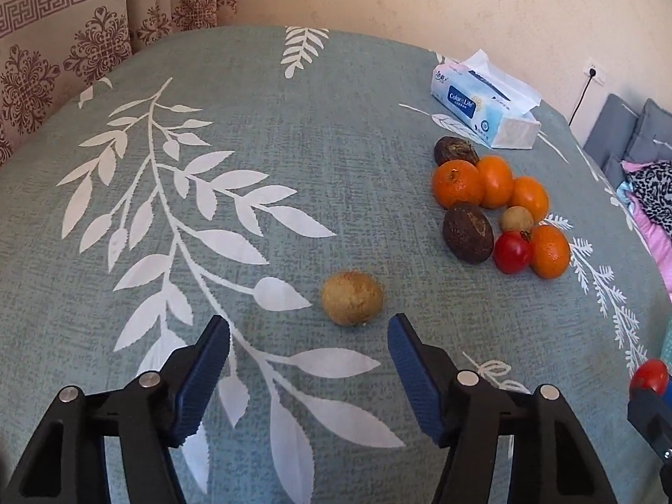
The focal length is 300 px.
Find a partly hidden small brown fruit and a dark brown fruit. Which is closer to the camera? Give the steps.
Partly hidden small brown fruit: at (353, 297), depth ≈ 13.0 cm
Dark brown fruit: at (451, 147), depth ≈ 22.0 cm
Compare the depths: 13.0 < 22.0
Closer: partly hidden small brown fruit
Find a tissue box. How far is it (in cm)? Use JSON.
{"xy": [488, 101], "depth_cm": 25.3}
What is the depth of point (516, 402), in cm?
6.4
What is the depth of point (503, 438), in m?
0.107
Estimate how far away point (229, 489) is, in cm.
8.9
